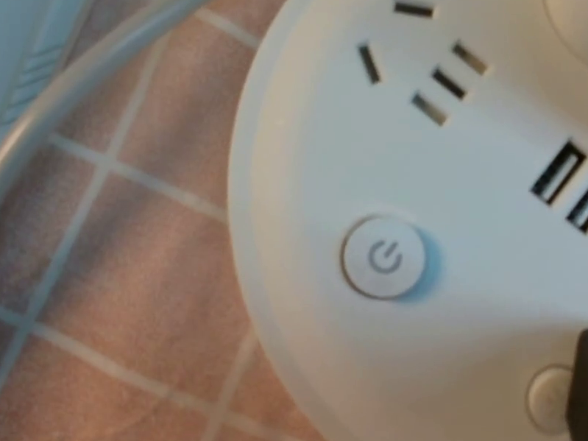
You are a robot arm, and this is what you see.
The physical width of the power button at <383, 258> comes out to 1.5 centimetres.
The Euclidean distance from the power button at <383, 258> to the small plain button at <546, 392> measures 3.8 centimetres.
